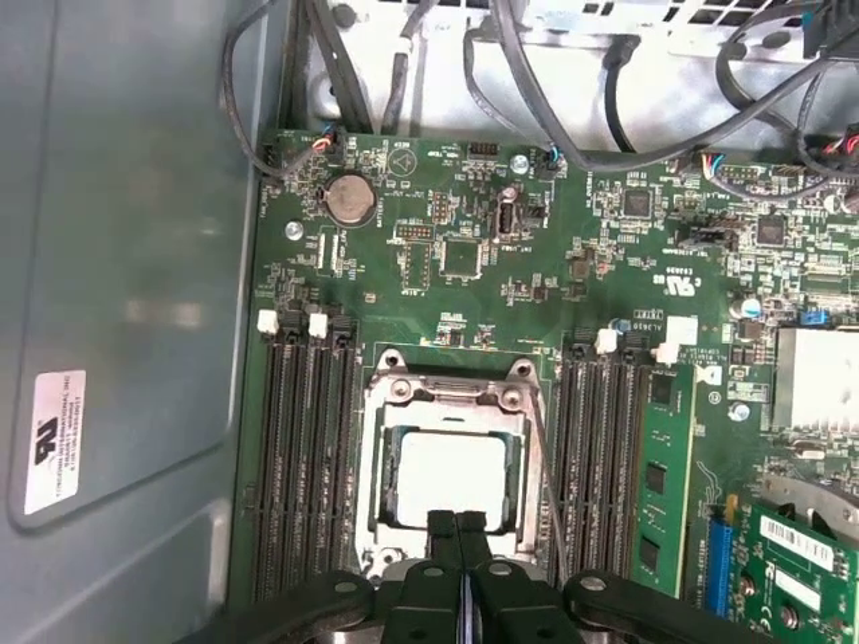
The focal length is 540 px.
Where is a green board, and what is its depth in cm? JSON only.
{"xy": [470, 298], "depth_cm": 22.7}
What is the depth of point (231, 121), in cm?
19.2
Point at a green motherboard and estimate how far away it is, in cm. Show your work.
Location: (646, 289)
Edge pixels: (244, 370), (776, 370)
Span in pixels = 776 - 244 = 532 px
True span ≈ 22.7 cm
Distance from the camera = focal length · true span / span in pixels = 540 · 22.7 / 532 = 23.0 cm
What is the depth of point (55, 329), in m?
0.116
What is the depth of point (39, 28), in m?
0.104
